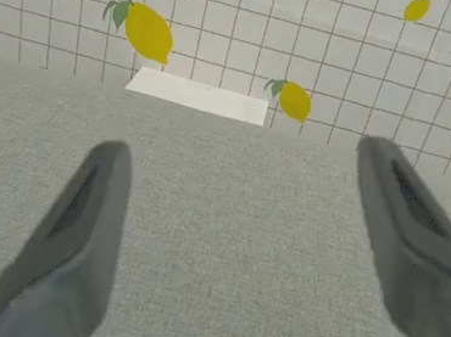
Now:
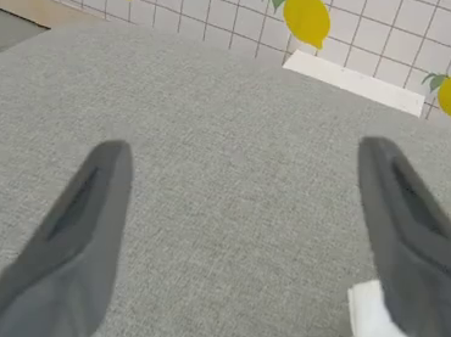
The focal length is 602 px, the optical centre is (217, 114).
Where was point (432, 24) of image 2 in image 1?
[267, 34]
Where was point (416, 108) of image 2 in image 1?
[260, 115]
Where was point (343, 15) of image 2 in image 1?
[183, 29]
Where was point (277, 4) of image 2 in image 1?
[118, 22]
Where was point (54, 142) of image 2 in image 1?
out of view
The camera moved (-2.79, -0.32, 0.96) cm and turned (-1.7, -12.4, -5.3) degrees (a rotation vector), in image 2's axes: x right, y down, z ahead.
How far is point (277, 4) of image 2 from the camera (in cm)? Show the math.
Match in image 1: (118, 22)
Lens distortion: small
With the camera's turn undone = (118, 22) rotated by (1.7, 12.4, 5.3) degrees = (259, 2)
Parallax in x = 259 - 277 = -18 px
Pixels from centre = 259 - 217 = 42 px
Depth = (focal length * move right - pixels from centre * move ahead) / parallax = (602 * (-2.79) - 42 * 0.96) / (-18) = (-1679.58 - 40.32) / (-18) = -1719.9 / (-18) = 95.6 cm
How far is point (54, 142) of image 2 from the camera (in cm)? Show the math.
Match in image 1: out of view, so can't triangulate
Depth by eye ≈ 32.7 cm
